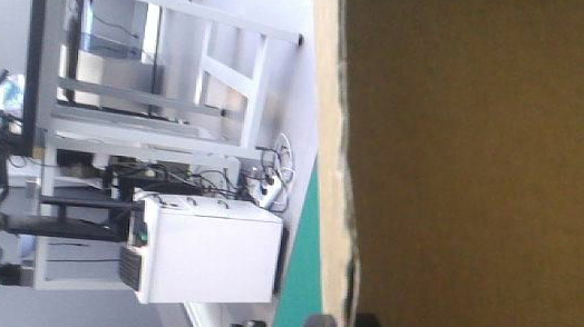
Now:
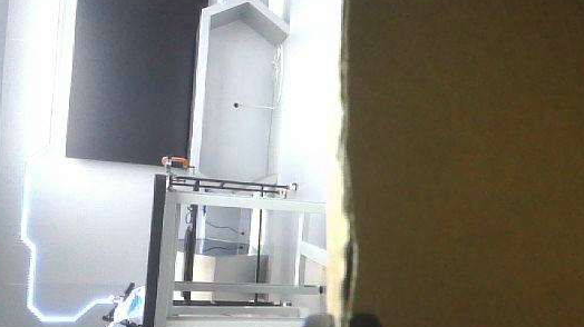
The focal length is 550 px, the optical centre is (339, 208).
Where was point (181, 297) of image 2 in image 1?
[64, 97]
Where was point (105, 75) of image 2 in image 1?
out of view
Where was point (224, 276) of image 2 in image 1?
[114, 80]
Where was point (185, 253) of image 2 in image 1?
[69, 46]
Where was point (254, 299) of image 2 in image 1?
[147, 112]
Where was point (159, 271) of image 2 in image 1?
[42, 62]
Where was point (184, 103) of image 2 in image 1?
out of view
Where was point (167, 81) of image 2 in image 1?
out of view
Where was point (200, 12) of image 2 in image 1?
out of view
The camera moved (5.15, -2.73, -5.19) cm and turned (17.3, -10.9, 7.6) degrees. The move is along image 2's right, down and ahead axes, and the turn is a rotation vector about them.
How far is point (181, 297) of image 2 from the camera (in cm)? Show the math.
In image 1: (64, 97)
Lens distortion: small
Corrected for the turn = (64, 97) rotated by (-17.3, 10.9, -7.6) degrees = (186, 295)
Disparity in x = 186 - 181 = 5 px, too small to triangulate
Depth by eye ~ 370.3 cm
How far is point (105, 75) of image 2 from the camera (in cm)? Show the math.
In image 1: out of view, so can't triangulate
Depth by eye ~ 381.0 cm
